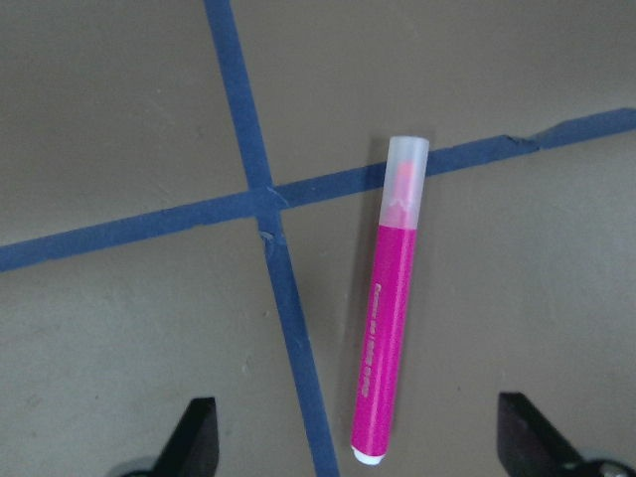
[request] Right or left: which way to slide the gripper toward the pink pen at column 407, row 151?
[reply] With respect to the fingers, the pink pen at column 407, row 151 is located on the right.
[request] Gripper frame: the pink pen at column 407, row 151's up/down offset from the tool axis?
[reply] The gripper's vertical error to the pink pen at column 407, row 151, expressed in its own frame, is 91 mm up.
[request] Moving forward 10 mm along where it's aimed, does the hand stay short of the pink pen at column 407, row 151?
[reply] Yep.
